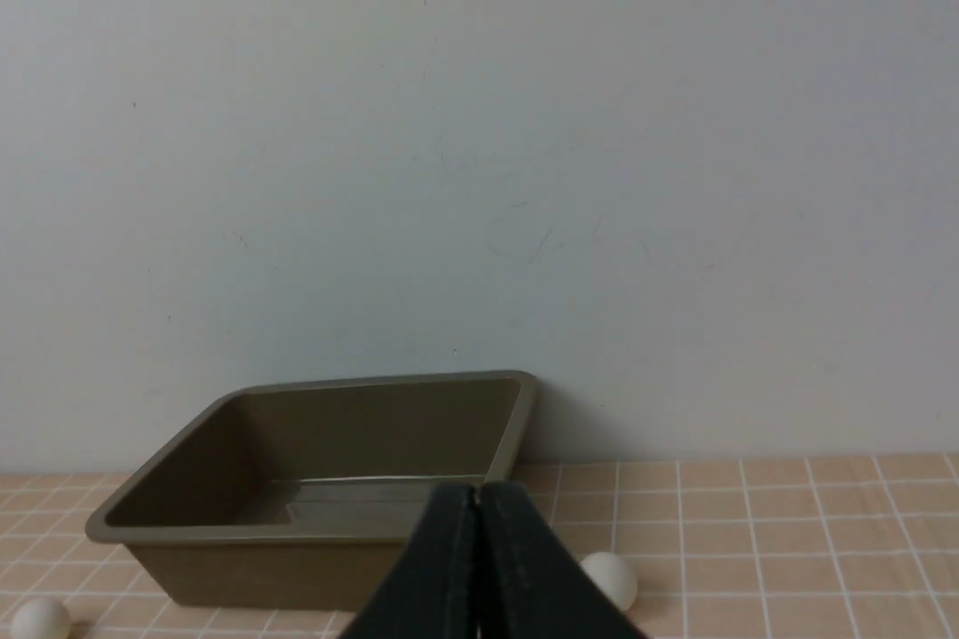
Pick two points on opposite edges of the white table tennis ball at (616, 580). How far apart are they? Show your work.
Actual size ~ 3.8 cm
Opposite edges: (593, 553), (634, 601)
Size in pixels = sqrt((634 - 593)**2 + (601 - 553)**2) = 63 px
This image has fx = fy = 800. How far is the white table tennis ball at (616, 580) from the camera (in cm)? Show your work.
Depth = focal length * actual size / size in pixels = 800 * 3.8 / 63 = 48.3 cm
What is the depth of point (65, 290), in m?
0.768
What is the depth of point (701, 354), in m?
0.633
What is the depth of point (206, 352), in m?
0.758
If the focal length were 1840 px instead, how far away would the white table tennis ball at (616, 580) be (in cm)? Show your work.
Depth = focal length * actual size / size in pixels = 1840 * 3.8 / 63 = 111.0 cm
